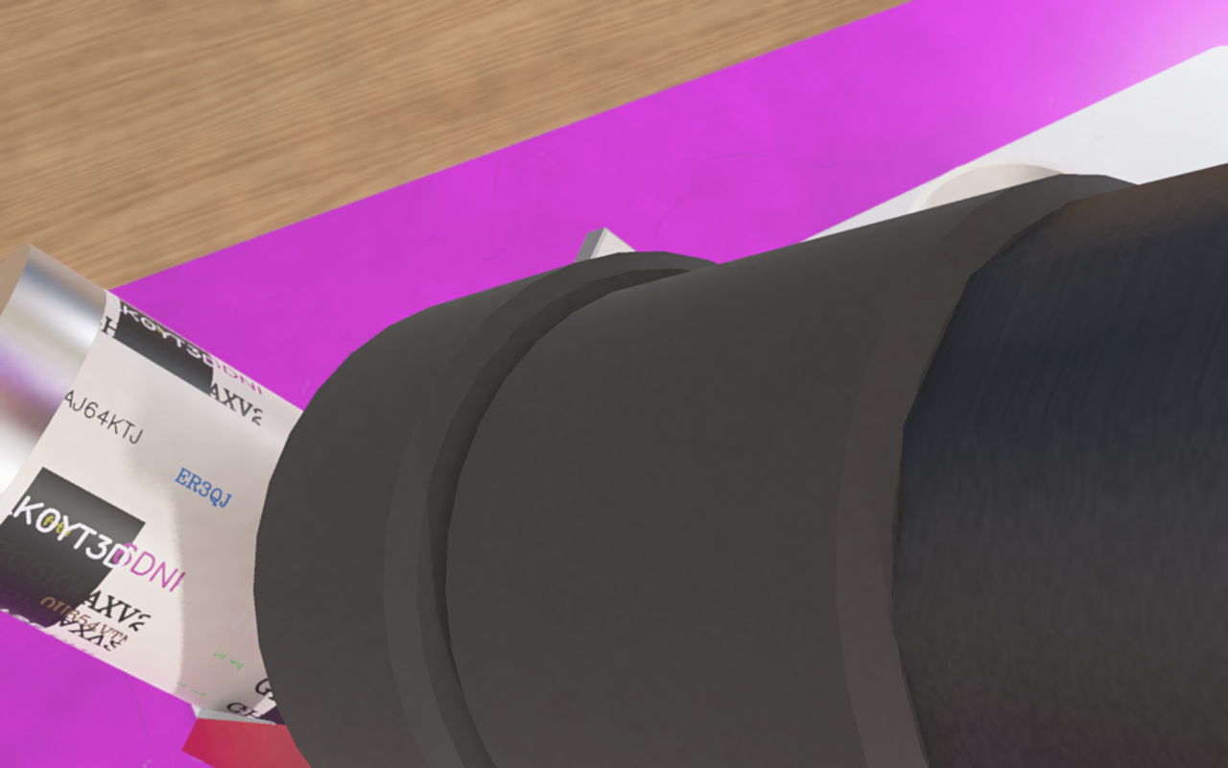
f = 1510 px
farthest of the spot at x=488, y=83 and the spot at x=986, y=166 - the spot at x=488, y=83
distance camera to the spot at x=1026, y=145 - 65.5 cm
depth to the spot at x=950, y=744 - 11.4 cm
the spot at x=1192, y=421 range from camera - 9.7 cm
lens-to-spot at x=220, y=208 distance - 168.7 cm
